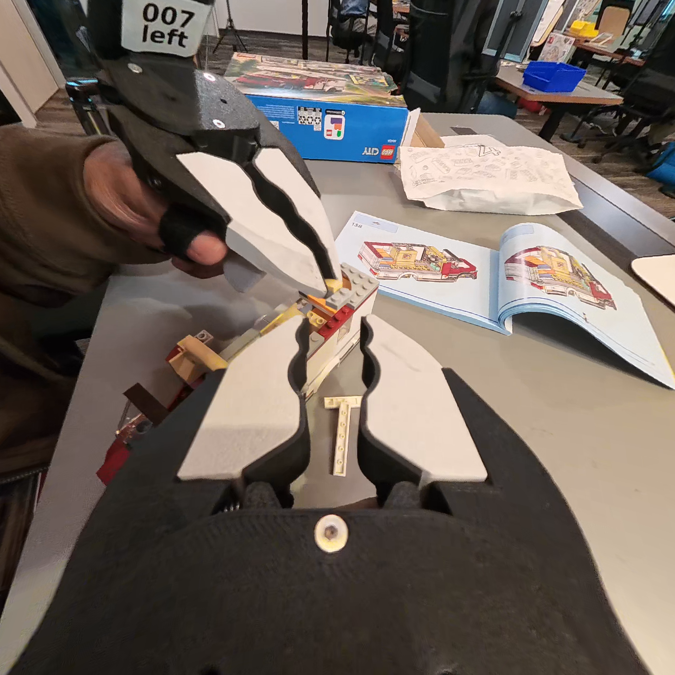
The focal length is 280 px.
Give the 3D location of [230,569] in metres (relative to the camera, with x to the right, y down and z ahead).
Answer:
(-0.017, 0.037, 0.045)

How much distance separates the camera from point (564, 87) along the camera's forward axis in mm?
1768

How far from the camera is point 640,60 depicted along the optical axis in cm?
284.2

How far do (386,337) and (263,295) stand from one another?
188mm

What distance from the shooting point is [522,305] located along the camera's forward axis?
239mm

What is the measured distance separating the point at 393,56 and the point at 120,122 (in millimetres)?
3692

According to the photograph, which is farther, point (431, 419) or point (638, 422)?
point (638, 422)

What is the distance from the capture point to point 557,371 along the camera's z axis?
24.8cm

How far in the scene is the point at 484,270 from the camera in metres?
0.313

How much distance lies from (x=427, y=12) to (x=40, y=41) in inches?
139.78

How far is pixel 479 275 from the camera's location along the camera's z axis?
30.7 centimetres

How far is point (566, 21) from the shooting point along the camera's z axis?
11.049 ft

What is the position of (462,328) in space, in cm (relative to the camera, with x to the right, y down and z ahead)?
(11.8, -0.8, 26.7)

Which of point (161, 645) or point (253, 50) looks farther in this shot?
point (253, 50)

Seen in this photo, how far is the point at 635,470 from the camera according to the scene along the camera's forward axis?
7.93 inches

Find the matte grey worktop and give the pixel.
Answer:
(475, 383)

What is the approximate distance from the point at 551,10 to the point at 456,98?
1.208 m

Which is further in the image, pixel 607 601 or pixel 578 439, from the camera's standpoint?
pixel 578 439
